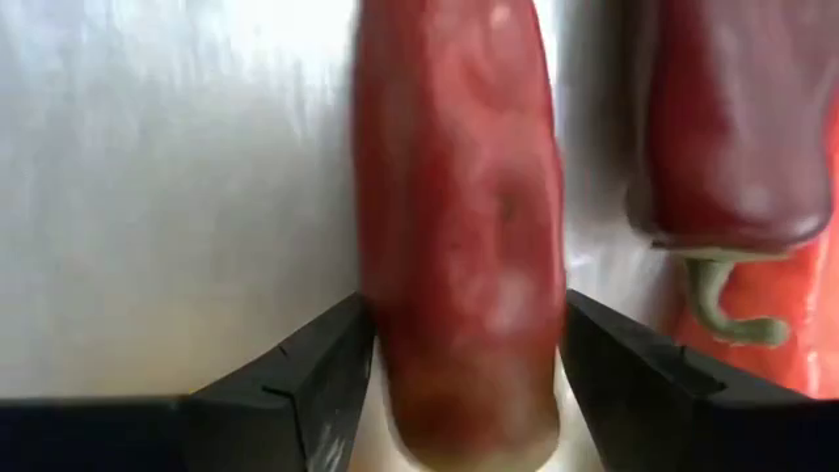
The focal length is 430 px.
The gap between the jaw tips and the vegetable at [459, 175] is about 4.2 centimetres.
